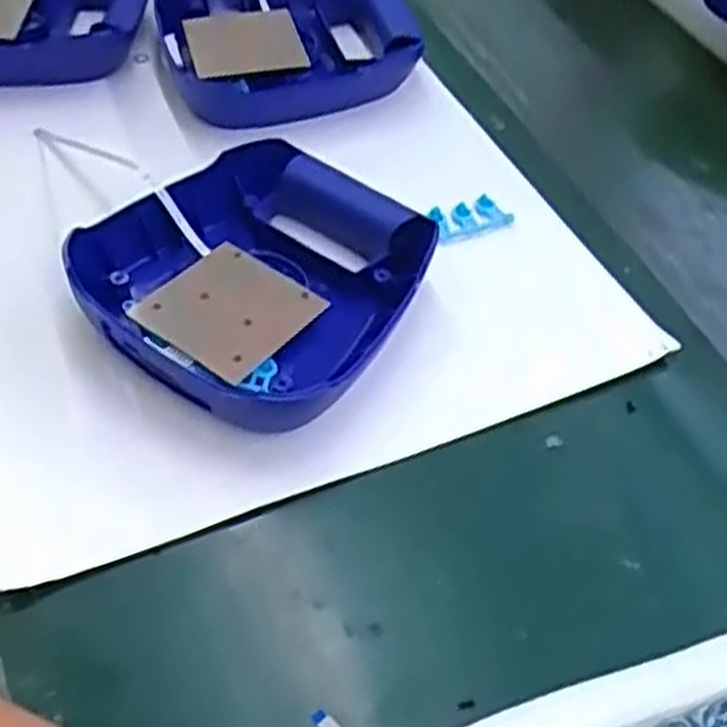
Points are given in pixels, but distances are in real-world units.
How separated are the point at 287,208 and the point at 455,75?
18.4cm

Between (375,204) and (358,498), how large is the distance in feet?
0.59

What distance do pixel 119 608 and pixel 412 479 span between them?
150 millimetres

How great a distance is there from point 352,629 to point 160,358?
0.532 feet

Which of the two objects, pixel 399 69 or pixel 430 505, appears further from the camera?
pixel 399 69

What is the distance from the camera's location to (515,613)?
0.42m

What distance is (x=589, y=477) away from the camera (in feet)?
1.57

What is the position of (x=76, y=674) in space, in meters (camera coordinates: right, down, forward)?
(-0.122, 0.132, 0.393)

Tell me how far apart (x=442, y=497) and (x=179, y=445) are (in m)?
0.32

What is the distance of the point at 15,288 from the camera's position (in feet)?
2.28

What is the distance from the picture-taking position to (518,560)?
1.447ft

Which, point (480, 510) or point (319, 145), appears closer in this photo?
point (480, 510)

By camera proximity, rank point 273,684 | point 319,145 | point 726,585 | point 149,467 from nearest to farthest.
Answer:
point 273,684 → point 726,585 → point 319,145 → point 149,467

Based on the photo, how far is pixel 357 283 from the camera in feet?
1.72

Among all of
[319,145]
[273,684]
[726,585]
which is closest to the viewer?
[273,684]

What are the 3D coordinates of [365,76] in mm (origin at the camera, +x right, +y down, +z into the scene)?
(1, -201, 648)

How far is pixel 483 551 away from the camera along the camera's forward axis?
0.44 meters

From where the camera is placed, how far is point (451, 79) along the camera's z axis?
0.65m

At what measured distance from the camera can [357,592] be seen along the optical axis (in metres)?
0.42

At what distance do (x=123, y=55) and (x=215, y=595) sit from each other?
16.34 inches

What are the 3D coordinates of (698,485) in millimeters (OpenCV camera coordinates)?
(174, 64, 483)

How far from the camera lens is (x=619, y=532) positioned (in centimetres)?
46.0

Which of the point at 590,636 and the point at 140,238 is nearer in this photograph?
the point at 590,636
